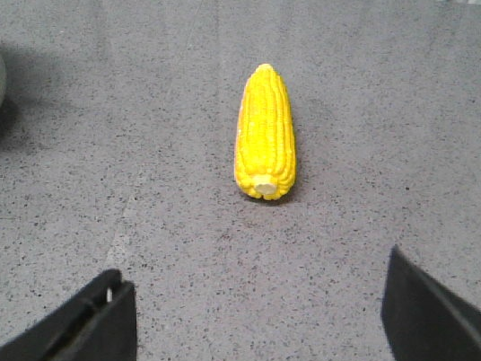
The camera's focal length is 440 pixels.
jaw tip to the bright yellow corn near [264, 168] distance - 23.0 cm
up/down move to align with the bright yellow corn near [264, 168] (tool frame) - down 4.4 cm
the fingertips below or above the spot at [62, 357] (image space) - above
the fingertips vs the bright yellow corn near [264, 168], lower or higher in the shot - lower
